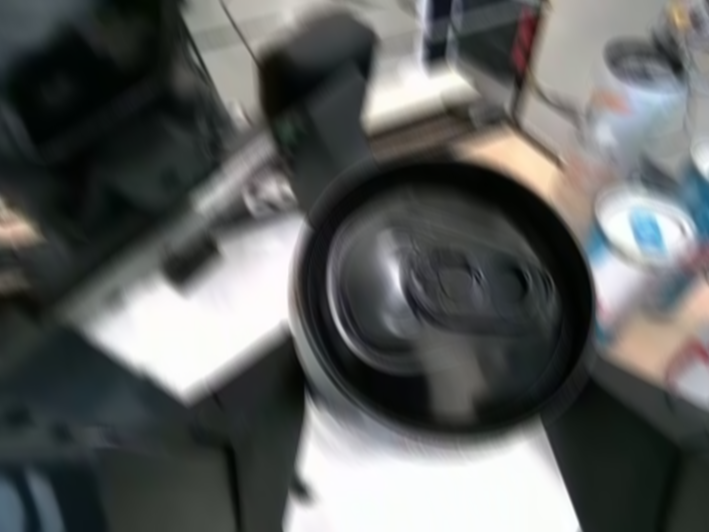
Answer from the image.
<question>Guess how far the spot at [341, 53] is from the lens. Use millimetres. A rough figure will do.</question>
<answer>167</answer>
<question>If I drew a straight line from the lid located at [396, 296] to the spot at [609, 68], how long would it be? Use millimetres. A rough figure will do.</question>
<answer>353</answer>
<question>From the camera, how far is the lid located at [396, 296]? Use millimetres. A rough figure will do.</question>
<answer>83</answer>
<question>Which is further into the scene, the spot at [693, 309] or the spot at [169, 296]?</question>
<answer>spot at [169, 296]</answer>
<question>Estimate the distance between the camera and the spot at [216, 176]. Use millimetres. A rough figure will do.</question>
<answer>157</answer>
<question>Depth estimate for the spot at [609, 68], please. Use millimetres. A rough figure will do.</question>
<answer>344</answer>
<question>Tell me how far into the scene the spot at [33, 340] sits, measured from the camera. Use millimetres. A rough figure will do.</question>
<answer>119</answer>
